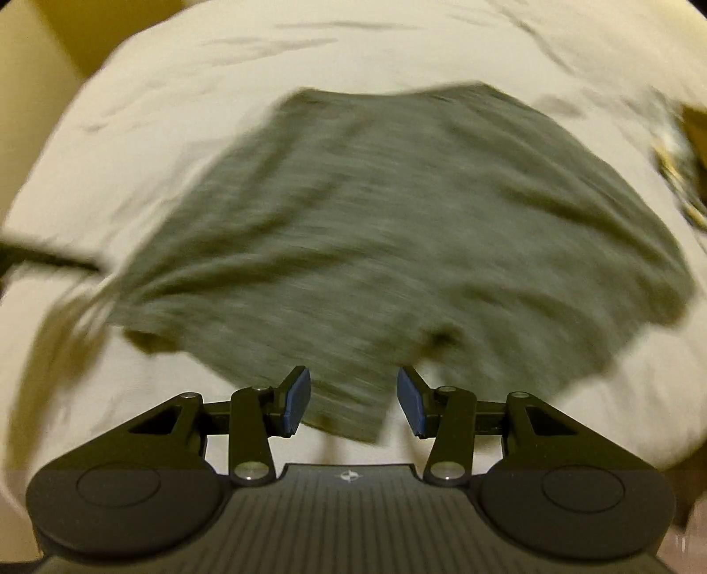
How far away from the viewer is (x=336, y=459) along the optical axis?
0.645 ft

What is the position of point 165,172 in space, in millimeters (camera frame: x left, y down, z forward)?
(232, -158, 341)

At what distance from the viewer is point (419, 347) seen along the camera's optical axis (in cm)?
21.0

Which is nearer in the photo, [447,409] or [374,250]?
[447,409]

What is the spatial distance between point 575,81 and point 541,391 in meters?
0.459

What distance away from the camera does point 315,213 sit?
257mm

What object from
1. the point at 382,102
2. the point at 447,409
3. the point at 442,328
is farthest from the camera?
the point at 382,102

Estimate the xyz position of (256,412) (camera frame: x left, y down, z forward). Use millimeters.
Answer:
(24, 30, 80)

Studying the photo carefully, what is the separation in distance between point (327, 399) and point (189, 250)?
0.182 metres

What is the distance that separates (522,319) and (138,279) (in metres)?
0.338

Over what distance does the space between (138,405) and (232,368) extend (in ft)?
0.352

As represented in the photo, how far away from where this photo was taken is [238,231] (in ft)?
0.864

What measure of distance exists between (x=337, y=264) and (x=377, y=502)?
199 mm

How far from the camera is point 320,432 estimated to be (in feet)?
0.671

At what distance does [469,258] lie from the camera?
0.726ft

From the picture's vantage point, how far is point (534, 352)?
0.194 meters

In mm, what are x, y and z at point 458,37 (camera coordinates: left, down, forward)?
(-176, -418, 375)

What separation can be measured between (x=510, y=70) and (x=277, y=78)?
333mm

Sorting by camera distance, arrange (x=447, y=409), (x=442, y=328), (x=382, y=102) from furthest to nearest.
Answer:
1. (x=382, y=102)
2. (x=442, y=328)
3. (x=447, y=409)

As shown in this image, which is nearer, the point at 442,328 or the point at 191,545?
the point at 191,545

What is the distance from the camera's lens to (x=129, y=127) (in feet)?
1.300

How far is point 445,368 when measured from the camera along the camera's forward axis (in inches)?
8.09
